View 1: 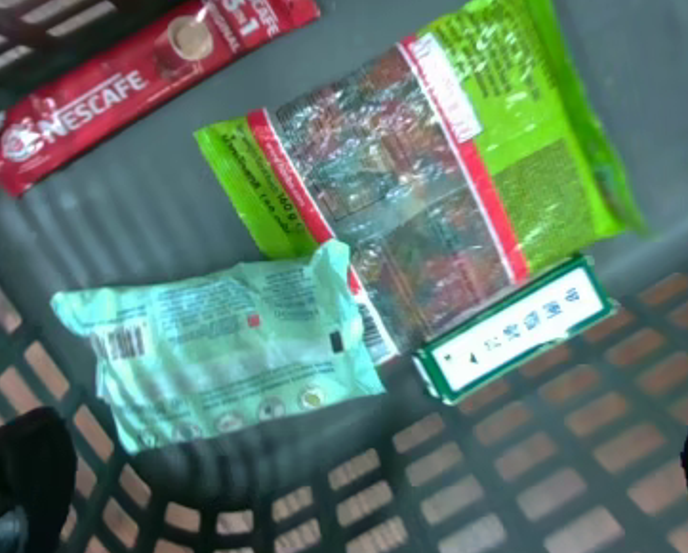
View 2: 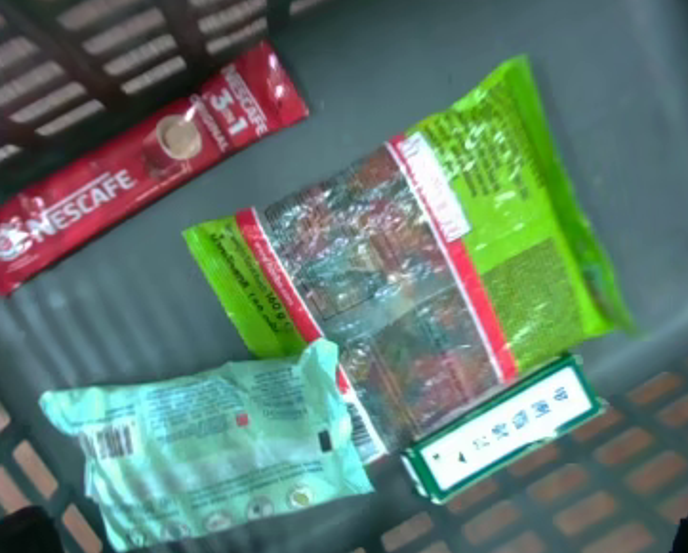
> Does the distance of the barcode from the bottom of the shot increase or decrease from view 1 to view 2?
decrease
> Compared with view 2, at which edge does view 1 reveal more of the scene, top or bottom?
bottom
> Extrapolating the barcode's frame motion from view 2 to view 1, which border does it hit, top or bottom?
top
